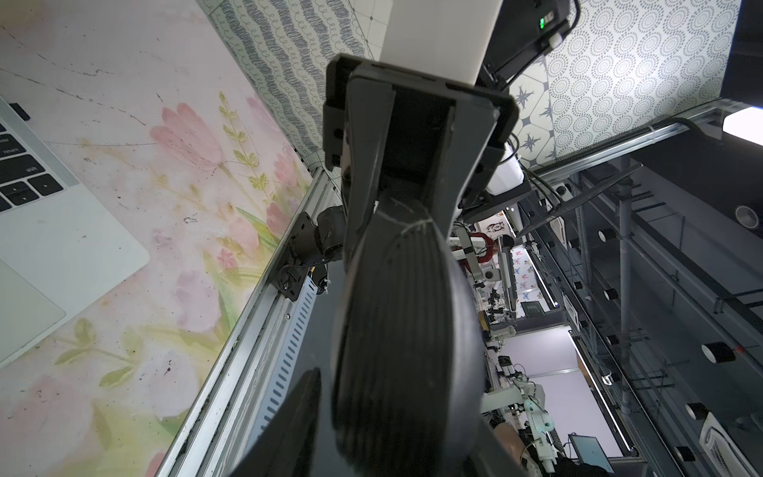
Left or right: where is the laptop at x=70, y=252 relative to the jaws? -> left
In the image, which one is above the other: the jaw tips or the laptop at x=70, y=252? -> the laptop at x=70, y=252
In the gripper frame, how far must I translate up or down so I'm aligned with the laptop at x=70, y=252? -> down by 3.9 centimetres
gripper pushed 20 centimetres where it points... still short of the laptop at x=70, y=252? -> nope
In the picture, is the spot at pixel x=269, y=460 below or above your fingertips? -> below
